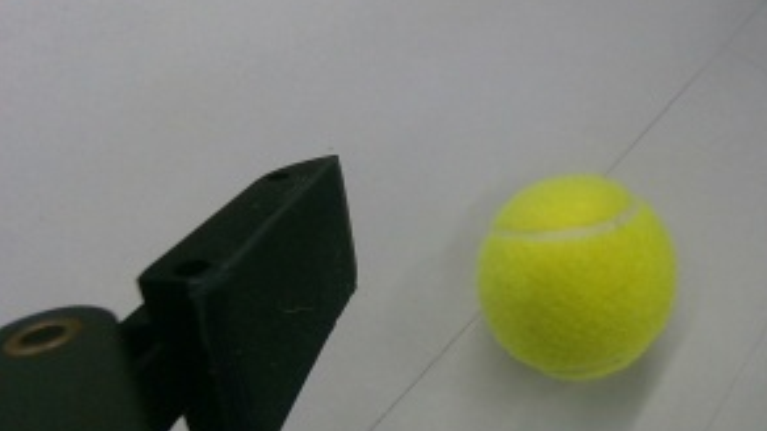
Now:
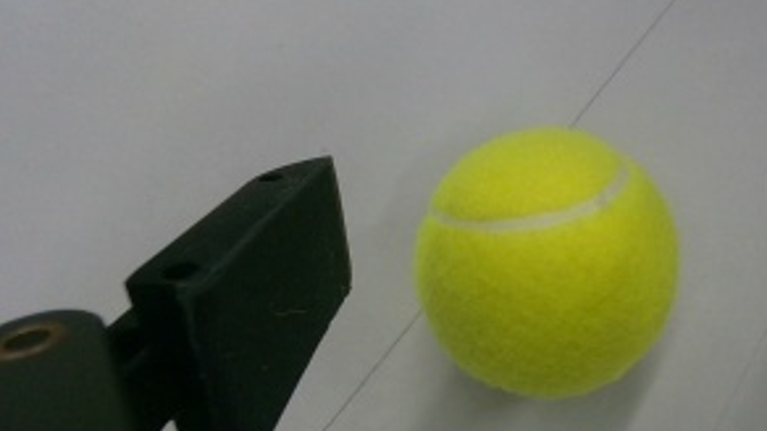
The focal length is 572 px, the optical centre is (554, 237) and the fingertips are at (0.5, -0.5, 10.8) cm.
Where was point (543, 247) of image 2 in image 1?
[574, 250]
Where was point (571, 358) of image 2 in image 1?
[591, 336]
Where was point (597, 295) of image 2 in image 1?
[612, 287]
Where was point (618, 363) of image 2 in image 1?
[628, 344]
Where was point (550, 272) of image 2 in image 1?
[579, 268]
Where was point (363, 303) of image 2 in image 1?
[429, 308]
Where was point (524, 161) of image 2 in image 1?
[562, 193]
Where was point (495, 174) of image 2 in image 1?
[542, 200]
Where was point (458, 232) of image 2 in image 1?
[513, 241]
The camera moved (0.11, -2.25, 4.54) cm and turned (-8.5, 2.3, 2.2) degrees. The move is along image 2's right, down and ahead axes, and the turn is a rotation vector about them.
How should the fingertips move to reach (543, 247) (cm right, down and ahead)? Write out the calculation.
Same point in image 1: (574, 250)
Lens distortion: small
With the camera's turn undone = (574, 250) rotated by (8.5, -2.3, -2.2) degrees = (550, 164)
Disparity in y = 164 - 247 = -83 px
Pixels from centre = 164 - 237 = -73 px
Depth = (focal length * move down - pixels from centre * move ahead) / disparity = (572 * (-2.25) - (-73) * 4.54) / (-83) = (-1287 - (-331.42)) / (-83) = -955.58 / (-83) = 11.5 cm
Right of the camera = (x - centre x) * depth / focal length = (543 - 554) * 11.5 / 572 = -0.2 cm
Down from the camera = (y - centre y) * depth / focal length = (247 - 237) * 11.5 / 572 = 0.2 cm
From the fingertips = (right, down, depth) - fingertips = (-0.2, 0.2, 11.5) - (0.5, -0.5, 10.8) = (-0.7, 0.7, 0.7) cm
Between the fingers? maybe
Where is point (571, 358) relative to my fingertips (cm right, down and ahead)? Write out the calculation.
Same point in image 1: (591, 336)
Lens distortion: small
With the camera's turn undone = (591, 336) rotated by (8.5, -2.3, -2.2) degrees = (570, 249)
Disparity in y = 249 - 358 = -109 px
Pixels from centre = 249 - 237 = 12 px
Depth = (focal length * move down - pixels from centre * move ahead) / disparity = (572 * (-2.25) - 12 * 4.54) / (-109) = (-1287 - 54.48) / (-109) = -1341.48 / (-109) = 12.3 cm
Right of the camera = (x - centre x) * depth / focal length = (571 - 554) * 12.3 / 572 = 0.4 cm
Down from the camera = (y - centre y) * depth / focal length = (358 - 237) * 12.3 / 572 = 2.6 cm
From the fingertips = (right, down, depth) - fingertips = (0.4, 2.6, 12.3) - (0.5, -0.5, 10.8) = (-0.1, 3.1, 1.5) cm
Between the fingers? no
